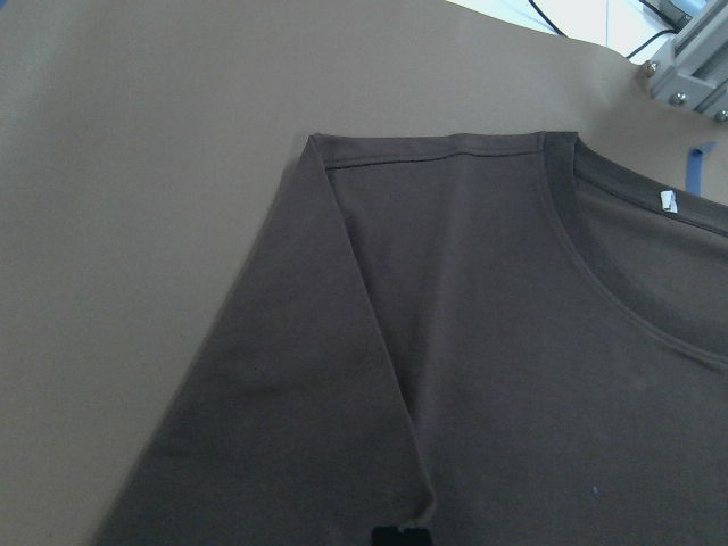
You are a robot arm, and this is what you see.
Of the point at 607,56 and the point at 176,32, the one with the larger depth is the point at 607,56.
The point at 518,319 appears at a camera distance of 25.8 cm.
The range from the camera to the point at 361,32 is 31.2 cm.
Between the point at 176,32 and the point at 361,32, the distance is 10.4 cm.
The actual distance between the point at 105,234 and the point at 518,319 is close to 19.5 cm.
